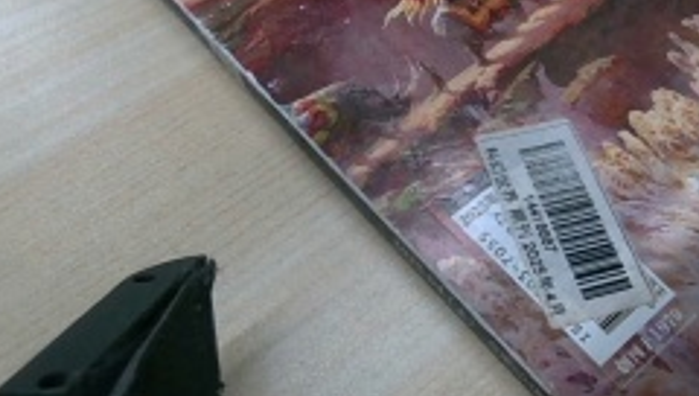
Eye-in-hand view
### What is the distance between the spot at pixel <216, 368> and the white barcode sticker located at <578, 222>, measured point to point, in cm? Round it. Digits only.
7

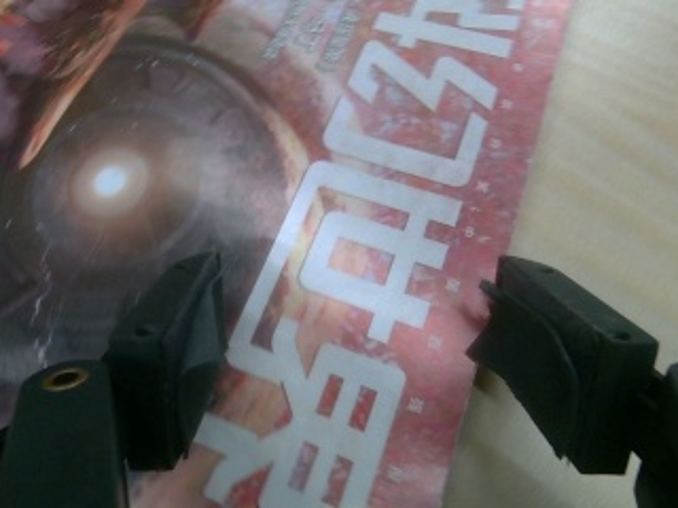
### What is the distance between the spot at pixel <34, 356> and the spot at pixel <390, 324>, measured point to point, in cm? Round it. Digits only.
8

